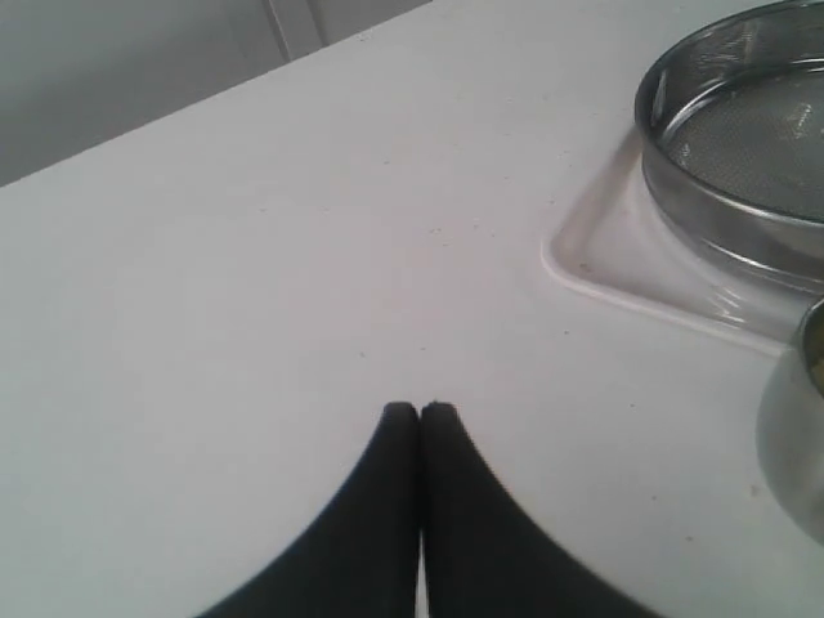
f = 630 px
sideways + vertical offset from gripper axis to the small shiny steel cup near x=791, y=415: Right by 11.0 centimeters and down by 3.1 centimeters.
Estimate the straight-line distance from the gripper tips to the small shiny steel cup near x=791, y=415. ~12.9 centimeters.
